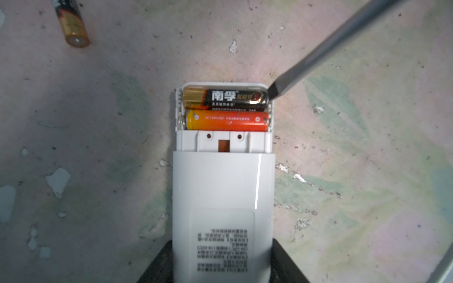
If pixel rows were numbered from the bottom of the photo upward, which of the black-and-gold battery at <66, 9> or the orange battery at <202, 120> would sit on a lower-numbered row? Return JSON.
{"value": "the orange battery"}
Which way, right or left in the camera's view, would the orange battery at <202, 120> move if kicked on the side turned away from the black-and-gold battery at <66, 9>? Return JSON.
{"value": "left"}
Suppose the black-and-gold battery at <66, 9> gets carried past the orange battery at <202, 120> to its far side. Would it go right or left across the image? Return JSON.
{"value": "right"}
